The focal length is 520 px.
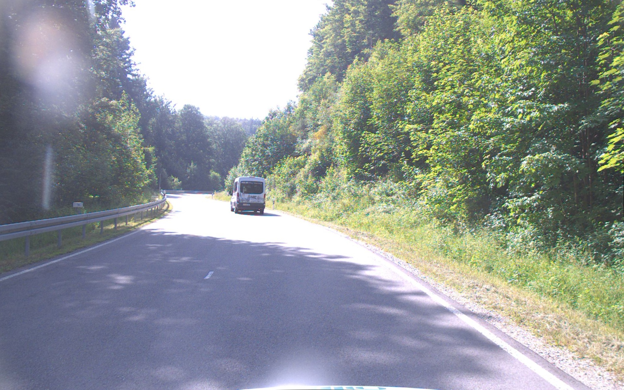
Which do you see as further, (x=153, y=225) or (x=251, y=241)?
(x=153, y=225)

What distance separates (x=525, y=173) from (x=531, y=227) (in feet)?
4.22

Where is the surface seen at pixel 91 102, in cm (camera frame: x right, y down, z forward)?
(-2017, -761, 4699)

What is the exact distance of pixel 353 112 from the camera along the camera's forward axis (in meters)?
39.3

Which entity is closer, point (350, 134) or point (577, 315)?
point (577, 315)

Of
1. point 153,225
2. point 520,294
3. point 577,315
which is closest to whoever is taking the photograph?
point 577,315

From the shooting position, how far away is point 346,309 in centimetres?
701

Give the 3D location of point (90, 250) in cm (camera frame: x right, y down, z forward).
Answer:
(-592, 147, 1371)

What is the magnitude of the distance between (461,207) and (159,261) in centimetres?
1053

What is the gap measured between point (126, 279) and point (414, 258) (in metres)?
6.35

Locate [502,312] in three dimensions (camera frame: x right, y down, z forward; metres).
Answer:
(2.51, 1.55, 7.07)

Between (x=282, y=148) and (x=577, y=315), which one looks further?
(x=282, y=148)

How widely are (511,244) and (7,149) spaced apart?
17068 mm

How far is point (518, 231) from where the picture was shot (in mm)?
13279

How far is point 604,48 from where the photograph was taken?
948 centimetres

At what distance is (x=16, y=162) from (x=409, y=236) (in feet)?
47.3

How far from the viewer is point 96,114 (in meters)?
44.5

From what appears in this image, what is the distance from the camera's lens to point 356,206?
31883mm

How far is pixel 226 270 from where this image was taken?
10.3 metres

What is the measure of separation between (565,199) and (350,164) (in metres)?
25.4

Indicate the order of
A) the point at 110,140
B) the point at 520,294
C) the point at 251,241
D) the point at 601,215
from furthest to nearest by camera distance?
the point at 110,140
the point at 251,241
the point at 601,215
the point at 520,294

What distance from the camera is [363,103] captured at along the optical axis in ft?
126

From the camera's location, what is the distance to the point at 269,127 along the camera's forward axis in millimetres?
78082
